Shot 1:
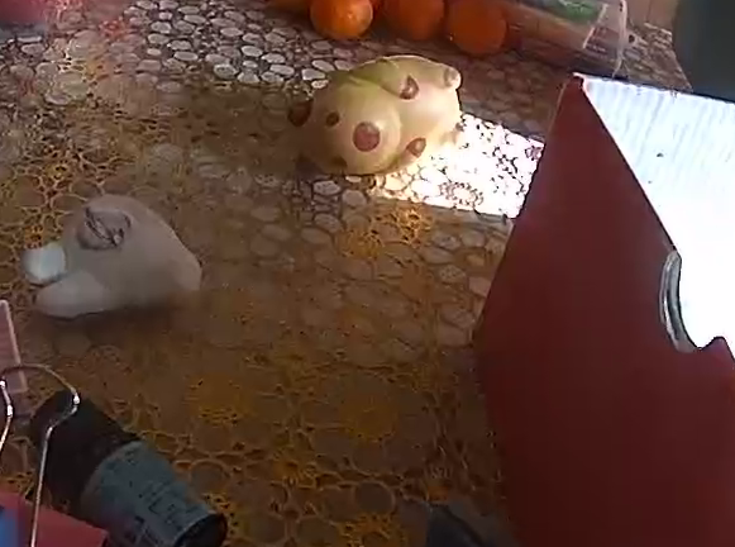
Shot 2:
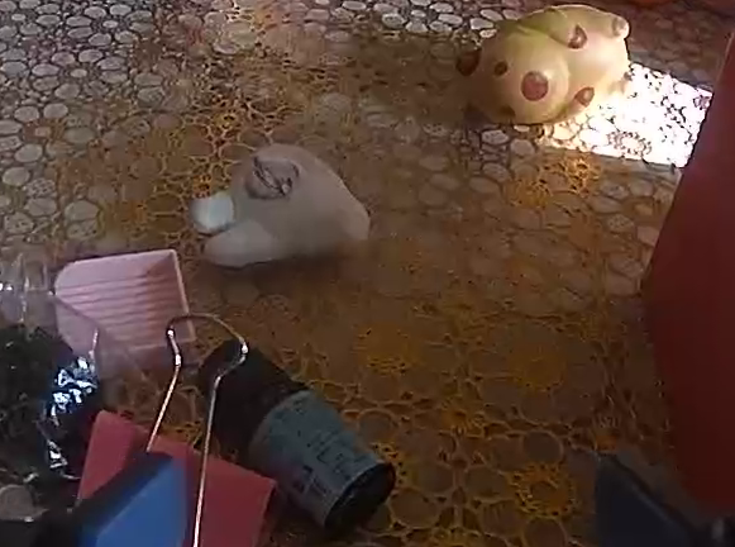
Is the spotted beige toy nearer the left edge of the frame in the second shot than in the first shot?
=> no
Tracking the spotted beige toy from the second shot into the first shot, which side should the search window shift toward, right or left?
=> left
